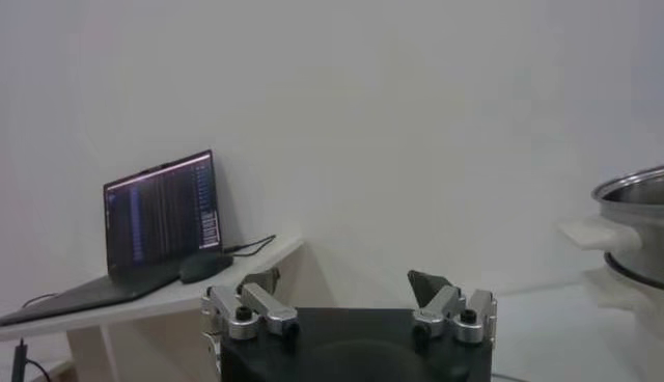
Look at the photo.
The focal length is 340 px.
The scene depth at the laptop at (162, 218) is 84.4 centimeters.
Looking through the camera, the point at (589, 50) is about 58.2 centimeters away.
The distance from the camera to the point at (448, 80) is 65.5 centimeters.
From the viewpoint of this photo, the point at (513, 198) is 64.7 centimeters away.
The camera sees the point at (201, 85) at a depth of 81.3 centimeters.
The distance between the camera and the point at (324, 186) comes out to 75.5 centimeters.
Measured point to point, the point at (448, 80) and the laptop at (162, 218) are 73.0 centimeters apart.
